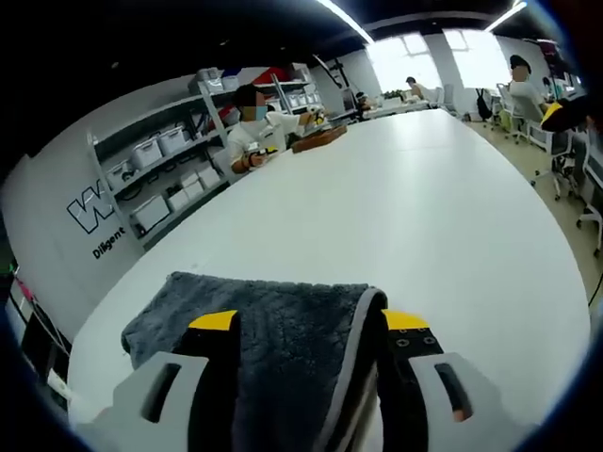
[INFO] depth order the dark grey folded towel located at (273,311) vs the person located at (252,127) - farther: the person
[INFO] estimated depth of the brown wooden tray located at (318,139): 103.0 cm
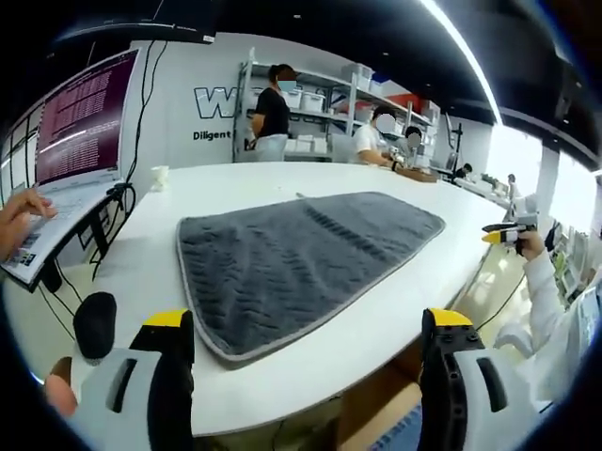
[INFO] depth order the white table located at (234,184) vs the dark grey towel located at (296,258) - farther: the white table
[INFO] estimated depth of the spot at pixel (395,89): 354.0 cm
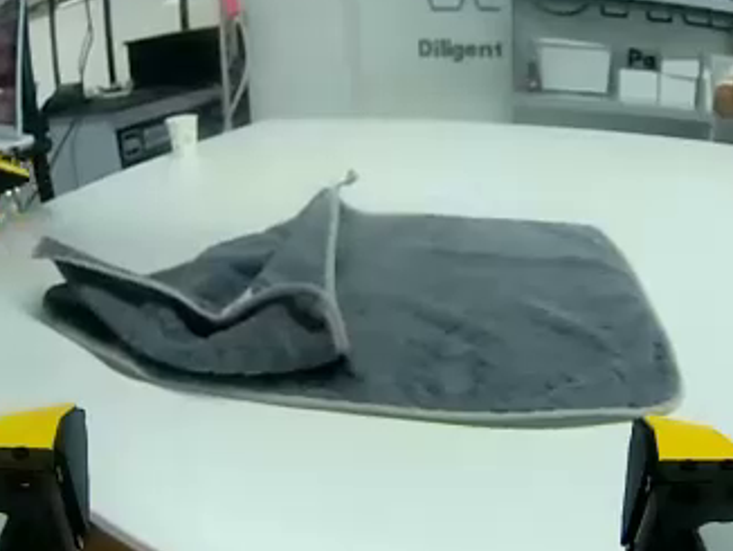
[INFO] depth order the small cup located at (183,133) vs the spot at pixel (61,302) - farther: the small cup located at (183,133)
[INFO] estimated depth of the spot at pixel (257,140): 107.1 cm
